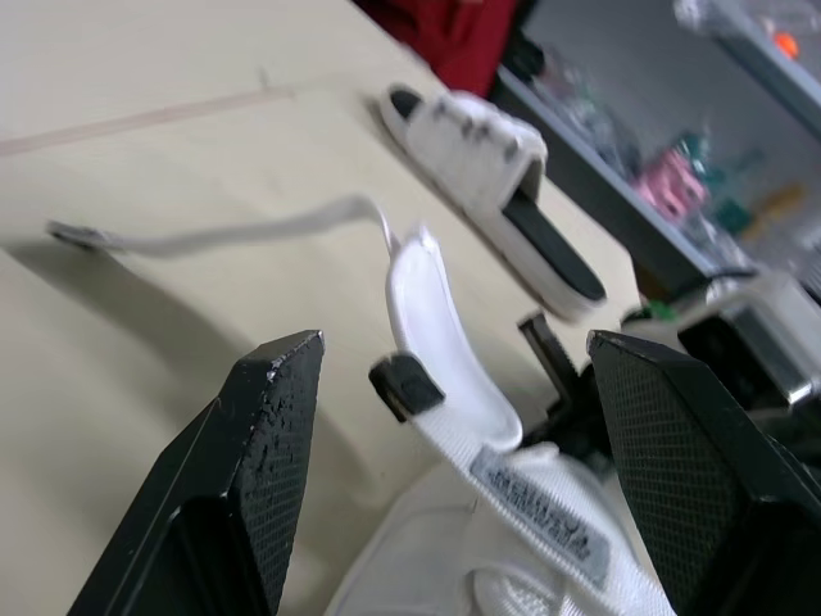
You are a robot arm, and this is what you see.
Can u tell how long the small grey label is
Round it. Spell it out. three centimetres
